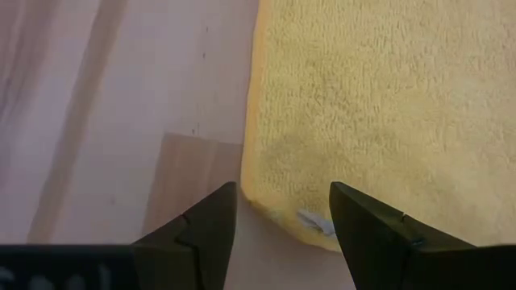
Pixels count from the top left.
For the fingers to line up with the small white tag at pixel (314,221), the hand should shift 0.6 in right.
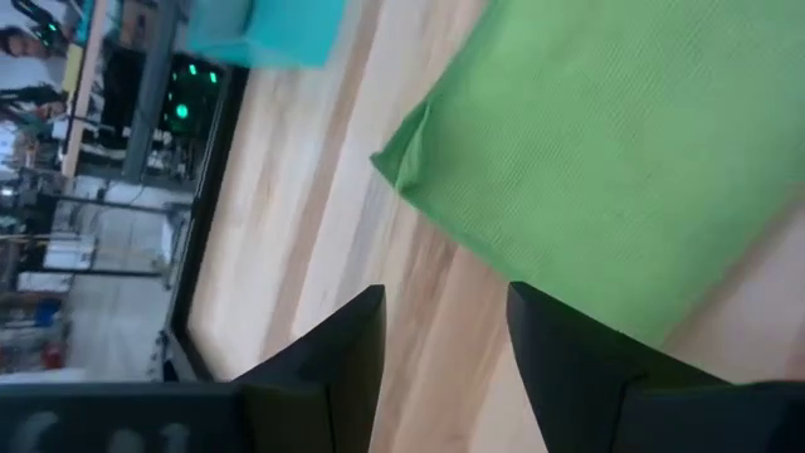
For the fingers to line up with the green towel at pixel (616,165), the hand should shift 2.8 in right.
